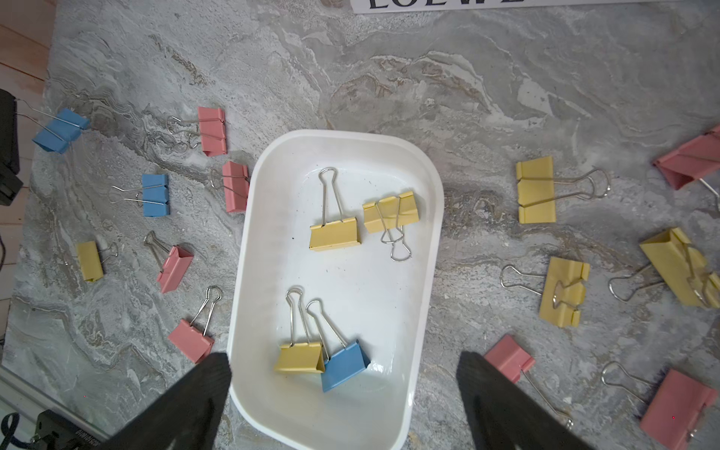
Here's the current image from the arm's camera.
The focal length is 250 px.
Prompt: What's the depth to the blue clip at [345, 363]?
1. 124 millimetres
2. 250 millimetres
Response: 2.

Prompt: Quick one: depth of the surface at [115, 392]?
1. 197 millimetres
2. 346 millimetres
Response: 2.

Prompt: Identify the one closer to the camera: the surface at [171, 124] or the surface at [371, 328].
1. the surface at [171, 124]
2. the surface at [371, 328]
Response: 2.

